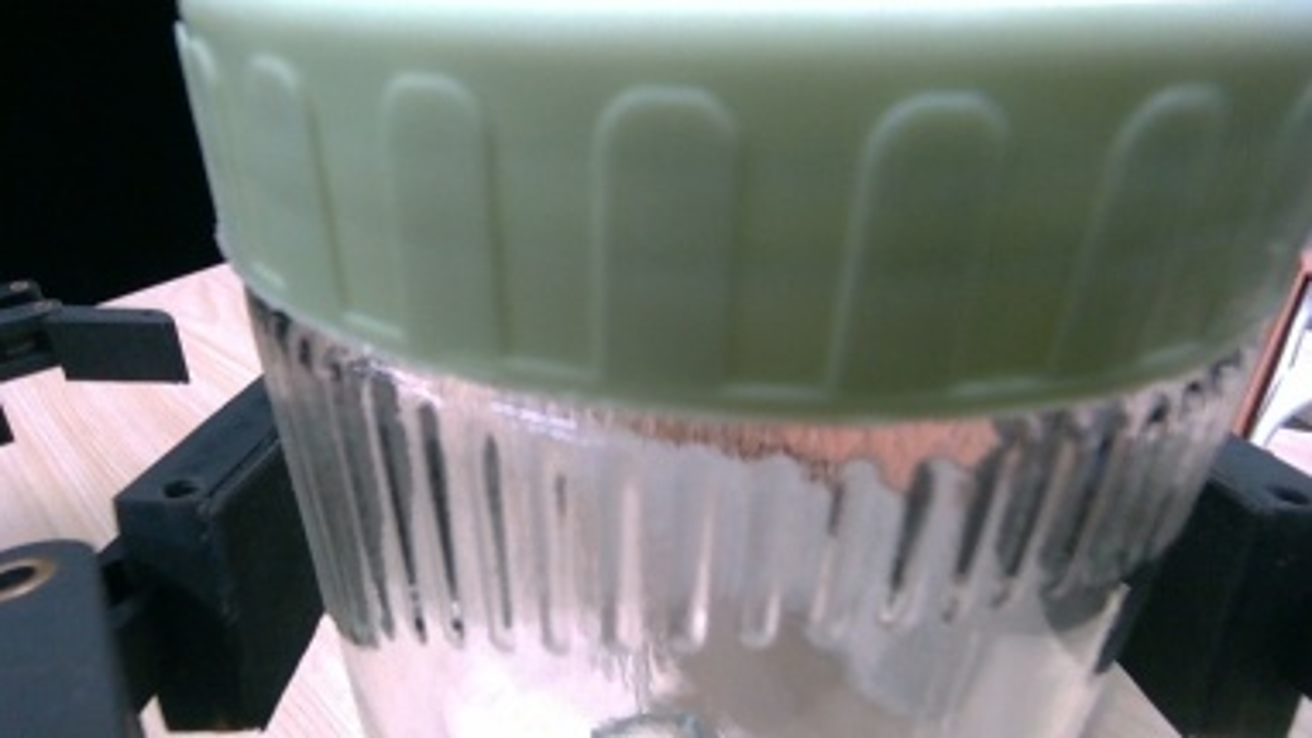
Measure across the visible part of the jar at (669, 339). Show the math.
True size ≈ 7.1 cm
Edges: (255, 339), (1255, 339)
Size in pixels = 1255 − 255 = 1000 px
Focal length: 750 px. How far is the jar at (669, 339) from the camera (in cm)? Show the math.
Distance = focal length × true size ÷ size in pixels = 750 × 7.1 ÷ 1000 = 5.3 cm
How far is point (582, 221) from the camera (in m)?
0.039
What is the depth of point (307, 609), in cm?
7.8
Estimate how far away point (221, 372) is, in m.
0.385
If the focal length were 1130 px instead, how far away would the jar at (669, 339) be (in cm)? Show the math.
Distance = focal length × true size ÷ size in pixels = 1130 × 7.1 ÷ 1000 = 8.0 cm
